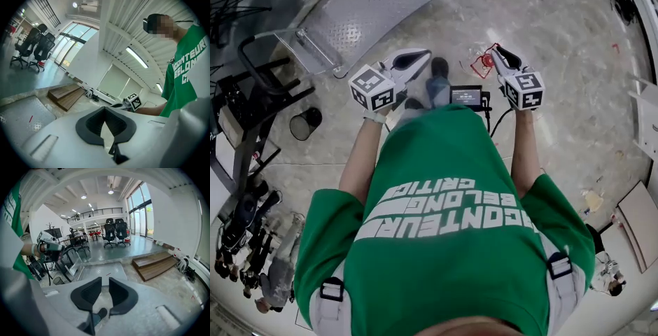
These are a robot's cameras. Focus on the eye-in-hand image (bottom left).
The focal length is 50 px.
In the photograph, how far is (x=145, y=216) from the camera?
2.667m

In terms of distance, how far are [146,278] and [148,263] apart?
0.451 metres

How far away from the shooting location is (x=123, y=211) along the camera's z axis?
4.988m

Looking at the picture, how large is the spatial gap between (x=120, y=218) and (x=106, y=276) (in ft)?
6.064

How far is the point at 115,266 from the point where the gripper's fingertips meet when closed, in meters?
1.200

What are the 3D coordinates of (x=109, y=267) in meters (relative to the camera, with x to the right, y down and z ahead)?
(0.105, 0.390, 1.214)

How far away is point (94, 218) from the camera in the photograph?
5.445 meters

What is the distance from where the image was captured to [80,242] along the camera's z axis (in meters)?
2.219

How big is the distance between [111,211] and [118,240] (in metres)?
5.246

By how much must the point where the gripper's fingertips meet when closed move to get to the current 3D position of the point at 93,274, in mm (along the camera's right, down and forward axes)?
(-274, 460, 993)

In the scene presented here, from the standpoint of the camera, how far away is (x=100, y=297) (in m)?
0.741

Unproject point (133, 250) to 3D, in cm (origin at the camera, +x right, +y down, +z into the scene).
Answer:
(101.5, -7.0, 164.7)

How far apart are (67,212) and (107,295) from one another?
33.140 feet

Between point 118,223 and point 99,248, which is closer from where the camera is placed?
point 118,223

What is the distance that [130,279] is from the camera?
100.5 centimetres

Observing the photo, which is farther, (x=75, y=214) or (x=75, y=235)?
(x=75, y=214)

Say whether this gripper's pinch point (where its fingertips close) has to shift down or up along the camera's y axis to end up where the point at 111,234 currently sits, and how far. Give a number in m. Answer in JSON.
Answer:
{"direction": "up", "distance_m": 0.787}

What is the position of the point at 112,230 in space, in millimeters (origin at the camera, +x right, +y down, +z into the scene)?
(293, -919, 1925)

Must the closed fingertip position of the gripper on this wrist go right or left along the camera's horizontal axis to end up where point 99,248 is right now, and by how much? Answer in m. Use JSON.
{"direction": "left", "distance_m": 0.288}

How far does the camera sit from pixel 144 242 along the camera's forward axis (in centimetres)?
226.1

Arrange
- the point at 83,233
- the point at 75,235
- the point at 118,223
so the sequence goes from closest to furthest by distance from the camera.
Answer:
the point at 118,223 < the point at 75,235 < the point at 83,233

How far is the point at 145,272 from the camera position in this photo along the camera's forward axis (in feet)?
3.155

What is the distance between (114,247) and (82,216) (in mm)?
6675

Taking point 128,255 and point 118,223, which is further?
point 118,223

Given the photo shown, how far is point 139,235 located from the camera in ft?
13.256

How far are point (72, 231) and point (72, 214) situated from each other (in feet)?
22.855

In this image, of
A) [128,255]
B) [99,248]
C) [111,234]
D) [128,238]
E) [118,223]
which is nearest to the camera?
[128,255]
